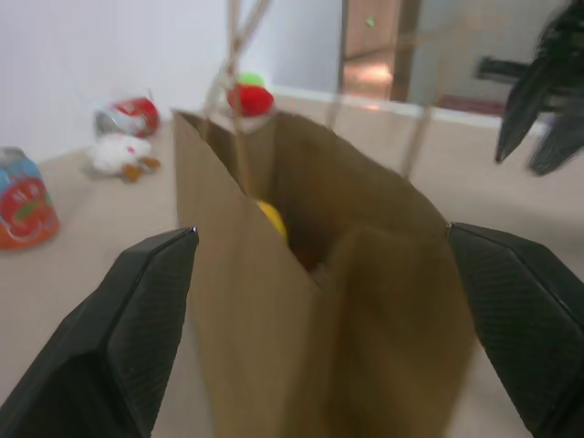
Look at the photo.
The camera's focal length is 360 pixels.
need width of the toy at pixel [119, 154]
About 5.8 cm
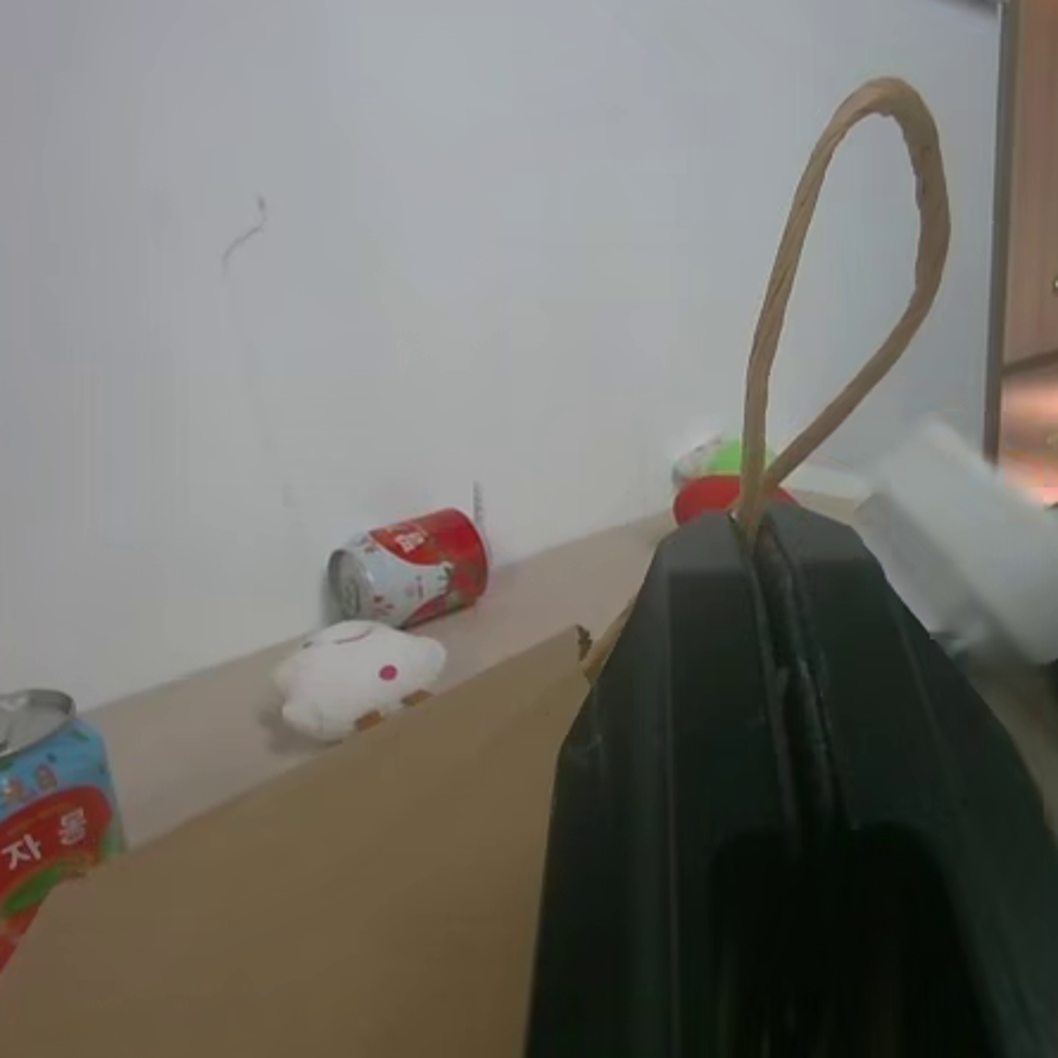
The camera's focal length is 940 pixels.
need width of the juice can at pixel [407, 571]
About 6.7 cm
